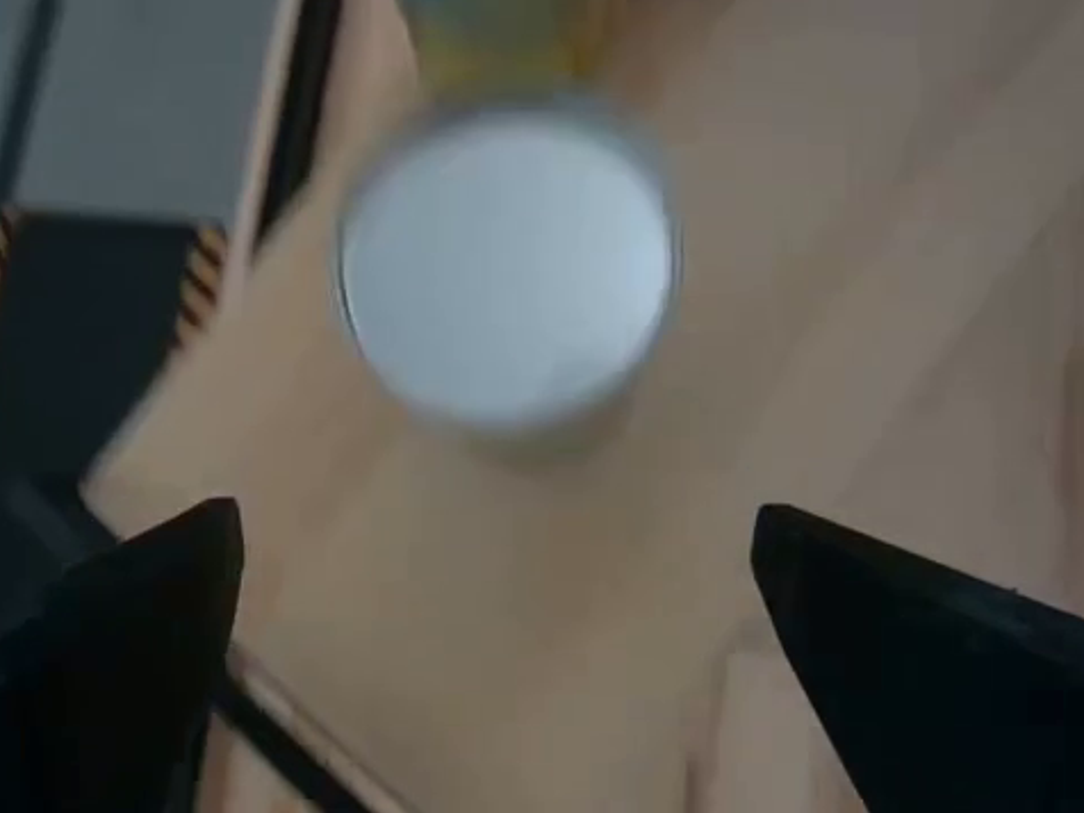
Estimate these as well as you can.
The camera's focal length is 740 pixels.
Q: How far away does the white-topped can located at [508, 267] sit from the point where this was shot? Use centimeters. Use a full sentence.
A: From the viewpoint of this photo, the white-topped can located at [508, 267] is 14.0 cm away.
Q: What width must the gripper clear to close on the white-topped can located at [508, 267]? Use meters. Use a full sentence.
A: To fit around the white-topped can located at [508, 267], the fingers should spread 0.064 m.
